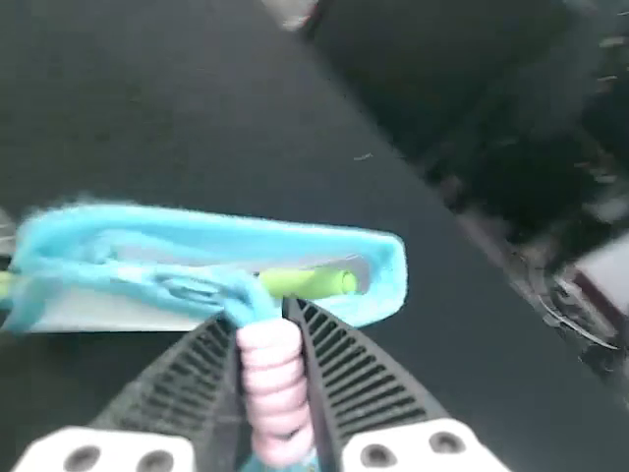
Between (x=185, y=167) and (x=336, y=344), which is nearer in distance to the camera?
(x=336, y=344)

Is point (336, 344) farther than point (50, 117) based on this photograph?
No

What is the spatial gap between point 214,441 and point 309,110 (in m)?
0.437

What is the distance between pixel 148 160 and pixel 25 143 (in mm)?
91

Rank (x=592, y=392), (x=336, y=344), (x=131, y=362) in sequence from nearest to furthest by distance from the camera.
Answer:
(x=336, y=344) < (x=131, y=362) < (x=592, y=392)

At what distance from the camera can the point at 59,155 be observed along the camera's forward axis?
353 millimetres

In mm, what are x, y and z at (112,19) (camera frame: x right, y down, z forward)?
(-212, -219, 449)

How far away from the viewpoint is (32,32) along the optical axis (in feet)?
1.327

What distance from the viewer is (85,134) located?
370 mm

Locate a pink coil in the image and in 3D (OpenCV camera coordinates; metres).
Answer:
(268, 386), at (-0.013, 0.035, 0.104)

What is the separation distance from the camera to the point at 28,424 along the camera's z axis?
257mm

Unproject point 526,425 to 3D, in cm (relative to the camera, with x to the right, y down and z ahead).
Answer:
(17.2, 16.0, 37.6)

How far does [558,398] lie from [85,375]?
0.387 m

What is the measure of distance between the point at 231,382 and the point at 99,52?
428 mm

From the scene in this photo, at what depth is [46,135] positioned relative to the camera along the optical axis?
357 mm

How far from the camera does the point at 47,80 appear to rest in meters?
0.384

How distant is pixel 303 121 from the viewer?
0.471 metres

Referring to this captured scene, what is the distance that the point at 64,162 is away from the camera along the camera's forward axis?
351mm
